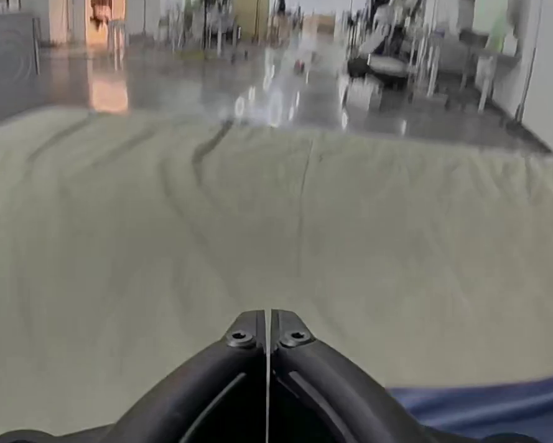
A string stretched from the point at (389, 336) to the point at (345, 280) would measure ninety-four millimetres.
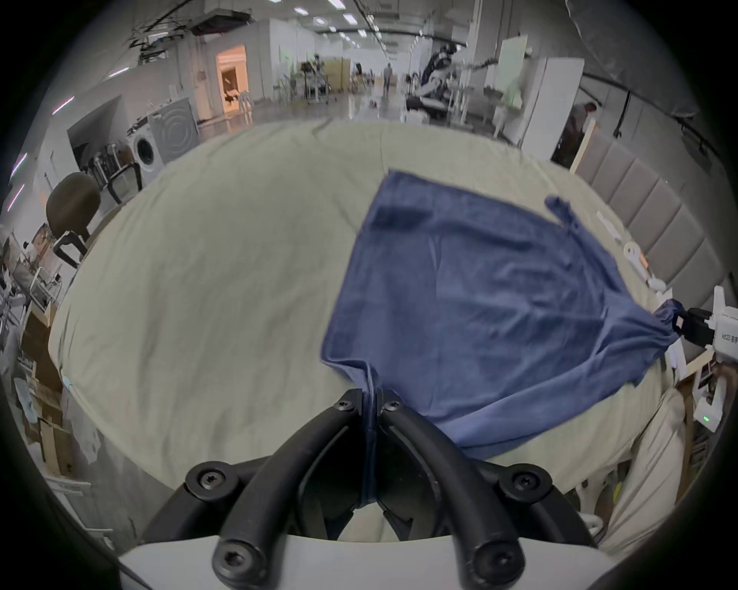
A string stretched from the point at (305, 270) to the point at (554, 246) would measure four hundred six millimetres.
